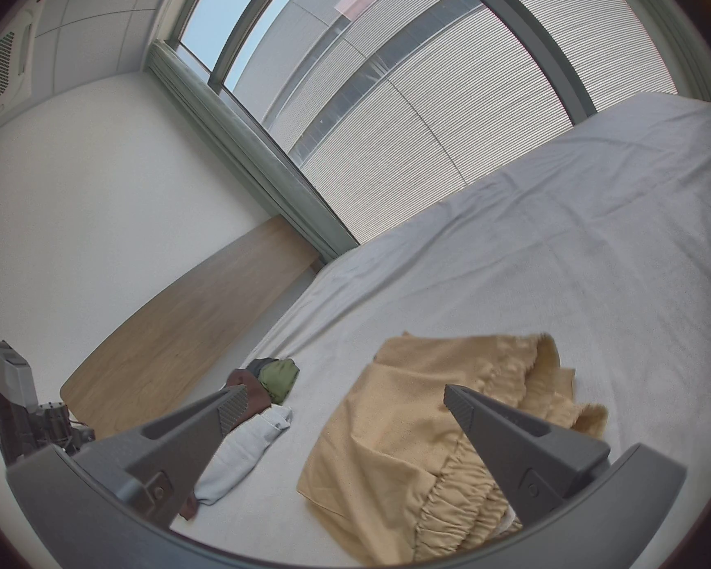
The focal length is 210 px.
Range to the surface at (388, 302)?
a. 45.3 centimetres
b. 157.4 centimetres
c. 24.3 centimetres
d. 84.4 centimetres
a
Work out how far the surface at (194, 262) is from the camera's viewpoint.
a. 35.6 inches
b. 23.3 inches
a
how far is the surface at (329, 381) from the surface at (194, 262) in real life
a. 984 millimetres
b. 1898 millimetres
a
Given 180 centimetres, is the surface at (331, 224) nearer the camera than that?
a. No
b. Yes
b
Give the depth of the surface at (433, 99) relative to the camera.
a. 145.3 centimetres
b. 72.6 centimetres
b
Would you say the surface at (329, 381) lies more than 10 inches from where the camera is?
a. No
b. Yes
b
